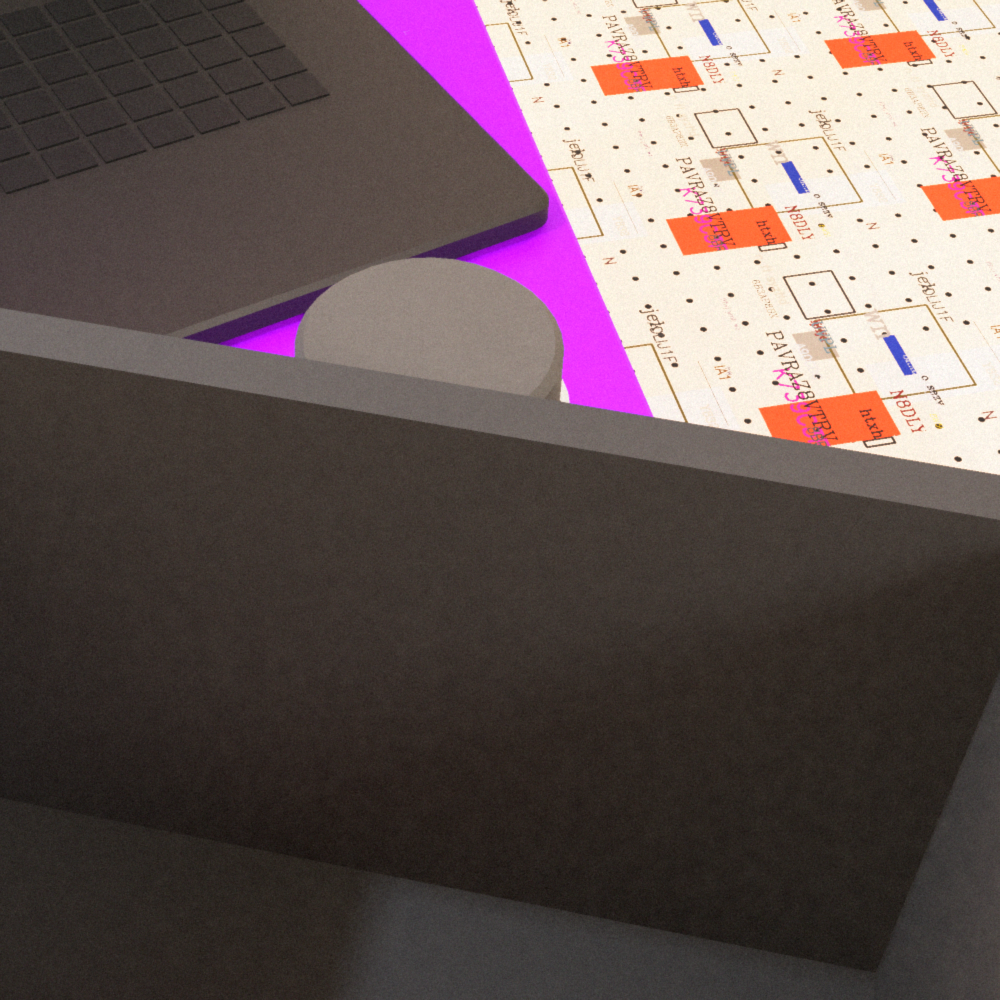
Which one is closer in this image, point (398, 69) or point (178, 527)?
point (178, 527)

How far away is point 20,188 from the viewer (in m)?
0.619

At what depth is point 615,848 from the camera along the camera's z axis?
16.27 inches

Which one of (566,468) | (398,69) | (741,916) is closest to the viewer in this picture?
(566,468)

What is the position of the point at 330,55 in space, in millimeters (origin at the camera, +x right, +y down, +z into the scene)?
(-67, -177, 685)

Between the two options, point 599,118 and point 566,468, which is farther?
point 599,118

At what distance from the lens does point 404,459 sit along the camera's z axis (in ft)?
1.080

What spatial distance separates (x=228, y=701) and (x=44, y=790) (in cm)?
7.8

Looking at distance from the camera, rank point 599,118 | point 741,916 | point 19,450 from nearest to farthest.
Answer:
point 19,450
point 741,916
point 599,118

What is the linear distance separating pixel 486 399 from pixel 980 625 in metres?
0.104

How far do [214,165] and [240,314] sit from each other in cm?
8.2

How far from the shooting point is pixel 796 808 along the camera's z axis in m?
0.386

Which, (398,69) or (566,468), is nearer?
(566,468)

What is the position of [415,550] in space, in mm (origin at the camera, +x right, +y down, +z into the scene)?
(-17, 10, 348)

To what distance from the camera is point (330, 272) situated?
1.951 feet

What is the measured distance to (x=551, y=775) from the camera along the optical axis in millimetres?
396

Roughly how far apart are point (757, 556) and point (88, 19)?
0.471m

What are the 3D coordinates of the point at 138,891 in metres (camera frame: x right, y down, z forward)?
(-0.092, 0.100, 0.439)

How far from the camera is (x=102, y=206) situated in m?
0.615

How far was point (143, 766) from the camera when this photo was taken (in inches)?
16.93

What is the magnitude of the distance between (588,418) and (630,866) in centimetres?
14.2

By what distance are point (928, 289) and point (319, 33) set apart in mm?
1009

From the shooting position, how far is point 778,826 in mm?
393
